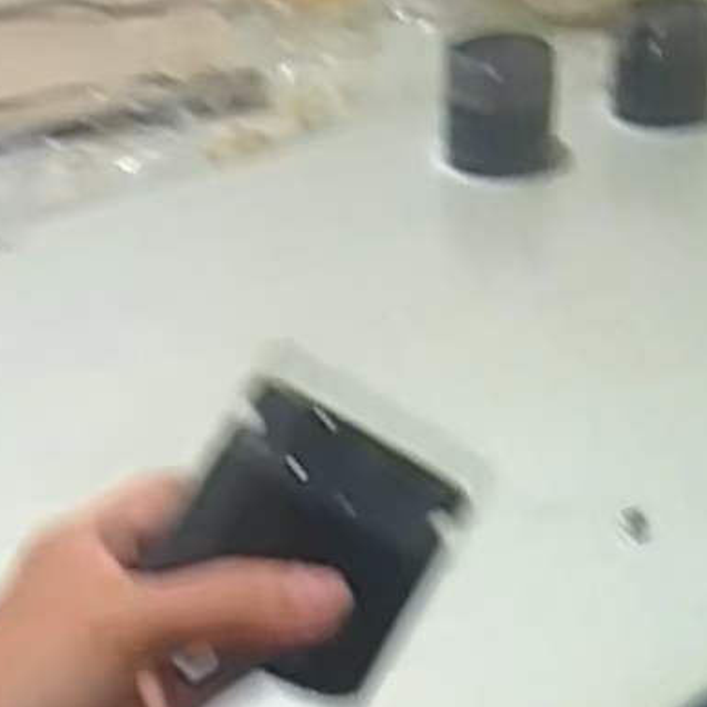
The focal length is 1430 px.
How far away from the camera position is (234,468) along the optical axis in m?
0.37

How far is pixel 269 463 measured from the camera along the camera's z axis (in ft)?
1.19

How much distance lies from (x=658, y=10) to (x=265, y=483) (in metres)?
0.56

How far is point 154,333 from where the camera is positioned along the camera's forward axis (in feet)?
2.56

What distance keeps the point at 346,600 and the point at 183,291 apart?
0.46m

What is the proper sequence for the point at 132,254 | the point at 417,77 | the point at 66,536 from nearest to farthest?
the point at 66,536 < the point at 132,254 < the point at 417,77

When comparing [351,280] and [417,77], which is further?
[417,77]

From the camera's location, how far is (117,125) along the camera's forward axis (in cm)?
86.5

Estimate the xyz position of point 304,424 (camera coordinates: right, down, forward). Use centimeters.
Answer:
(-1.2, 1.8, 36.6)

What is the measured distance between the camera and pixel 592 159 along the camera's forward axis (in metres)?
0.86

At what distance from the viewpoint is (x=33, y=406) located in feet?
2.50

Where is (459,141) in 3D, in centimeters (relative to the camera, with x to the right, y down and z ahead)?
(6.1, -12.2, 81.5)

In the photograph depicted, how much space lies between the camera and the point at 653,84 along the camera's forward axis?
851 millimetres

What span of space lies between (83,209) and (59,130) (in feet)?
0.26

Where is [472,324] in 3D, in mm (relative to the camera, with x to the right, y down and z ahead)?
(69, -17, 828)

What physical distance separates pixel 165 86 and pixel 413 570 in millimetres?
563

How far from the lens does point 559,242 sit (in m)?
0.83

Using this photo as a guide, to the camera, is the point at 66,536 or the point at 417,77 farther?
the point at 417,77

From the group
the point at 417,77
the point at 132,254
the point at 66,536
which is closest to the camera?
the point at 66,536

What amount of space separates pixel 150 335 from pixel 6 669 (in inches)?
17.90

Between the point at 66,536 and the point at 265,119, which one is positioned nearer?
the point at 66,536

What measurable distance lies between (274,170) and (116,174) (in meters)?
0.10

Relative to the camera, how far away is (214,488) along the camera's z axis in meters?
0.37
